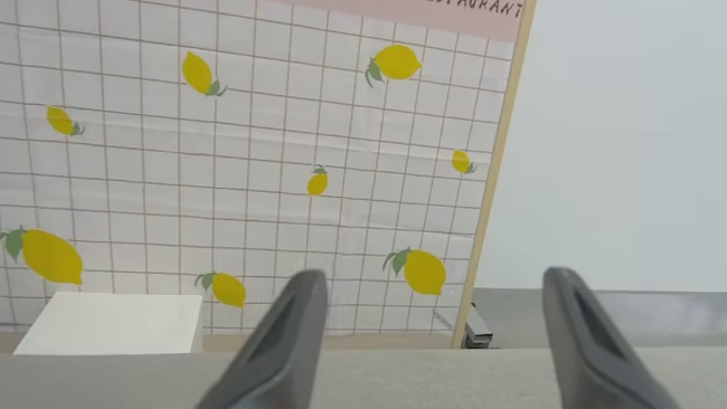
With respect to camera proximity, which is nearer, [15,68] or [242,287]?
[15,68]

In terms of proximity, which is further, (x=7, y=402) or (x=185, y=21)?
(x=185, y=21)

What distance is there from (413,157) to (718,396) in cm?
55.7

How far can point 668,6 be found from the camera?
1.037m

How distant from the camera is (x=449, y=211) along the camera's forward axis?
3.018ft

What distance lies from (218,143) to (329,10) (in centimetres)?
24.8

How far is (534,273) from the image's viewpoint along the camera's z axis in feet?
3.928

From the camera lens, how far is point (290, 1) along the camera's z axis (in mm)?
777

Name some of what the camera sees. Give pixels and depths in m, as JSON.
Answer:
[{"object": "white panel", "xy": [704, 89], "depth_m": 1.110}]

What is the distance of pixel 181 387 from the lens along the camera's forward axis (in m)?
0.375

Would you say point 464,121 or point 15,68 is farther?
point 464,121

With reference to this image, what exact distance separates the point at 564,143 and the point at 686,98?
0.944 feet

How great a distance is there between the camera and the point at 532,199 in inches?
44.50

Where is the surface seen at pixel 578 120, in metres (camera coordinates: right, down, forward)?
(0.437, -0.174, 1.086)

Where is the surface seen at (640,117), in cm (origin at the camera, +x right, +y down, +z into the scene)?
(57.9, -18.4, 110.8)

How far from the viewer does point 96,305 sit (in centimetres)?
85.4

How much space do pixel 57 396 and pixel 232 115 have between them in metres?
0.526

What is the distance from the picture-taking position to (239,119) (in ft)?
2.687
